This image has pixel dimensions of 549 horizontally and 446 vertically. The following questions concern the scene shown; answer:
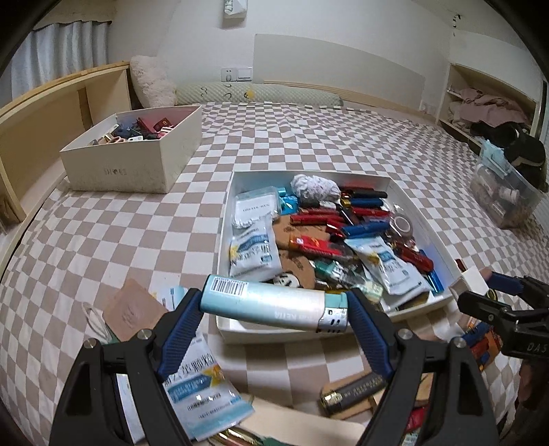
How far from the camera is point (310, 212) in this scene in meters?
0.312

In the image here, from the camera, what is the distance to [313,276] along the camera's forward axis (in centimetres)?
21.5

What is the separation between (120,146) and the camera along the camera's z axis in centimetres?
28.7

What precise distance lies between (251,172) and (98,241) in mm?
285

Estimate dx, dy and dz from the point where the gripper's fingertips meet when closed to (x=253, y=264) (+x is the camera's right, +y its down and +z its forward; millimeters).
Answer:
(-20, -4, 94)

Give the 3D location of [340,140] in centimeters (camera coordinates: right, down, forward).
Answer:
(21.4, -30.1, 59.6)

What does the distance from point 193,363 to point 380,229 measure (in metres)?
0.280

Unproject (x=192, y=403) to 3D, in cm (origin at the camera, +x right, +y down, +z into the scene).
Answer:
(-6.6, 13.8, 12.3)

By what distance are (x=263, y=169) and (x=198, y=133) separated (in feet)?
0.723

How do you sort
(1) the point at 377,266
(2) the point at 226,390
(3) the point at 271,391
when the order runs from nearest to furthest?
(2) the point at 226,390 < (3) the point at 271,391 < (1) the point at 377,266

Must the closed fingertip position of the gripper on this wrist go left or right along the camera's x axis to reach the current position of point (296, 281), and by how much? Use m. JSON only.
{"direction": "right", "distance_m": 0.025}

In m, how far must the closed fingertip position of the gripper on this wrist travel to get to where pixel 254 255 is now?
0.103

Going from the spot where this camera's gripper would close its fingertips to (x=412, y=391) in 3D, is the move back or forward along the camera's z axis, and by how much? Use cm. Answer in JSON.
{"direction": "back", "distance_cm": 9.2}

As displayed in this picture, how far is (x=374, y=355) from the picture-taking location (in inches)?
2.62

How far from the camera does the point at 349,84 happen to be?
968 mm

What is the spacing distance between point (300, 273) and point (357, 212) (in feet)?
0.550

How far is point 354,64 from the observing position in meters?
0.866

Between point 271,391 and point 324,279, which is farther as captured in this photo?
point 324,279

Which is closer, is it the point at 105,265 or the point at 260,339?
the point at 260,339

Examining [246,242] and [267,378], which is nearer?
[267,378]

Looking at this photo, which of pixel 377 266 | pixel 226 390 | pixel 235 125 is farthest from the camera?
pixel 235 125

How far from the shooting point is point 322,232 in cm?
28.1

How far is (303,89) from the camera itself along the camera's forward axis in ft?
3.058

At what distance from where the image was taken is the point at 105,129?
41.0cm

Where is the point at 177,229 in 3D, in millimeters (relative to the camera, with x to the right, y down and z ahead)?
(-146, -10, 303)

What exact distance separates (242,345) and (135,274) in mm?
166

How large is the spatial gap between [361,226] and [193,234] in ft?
0.782
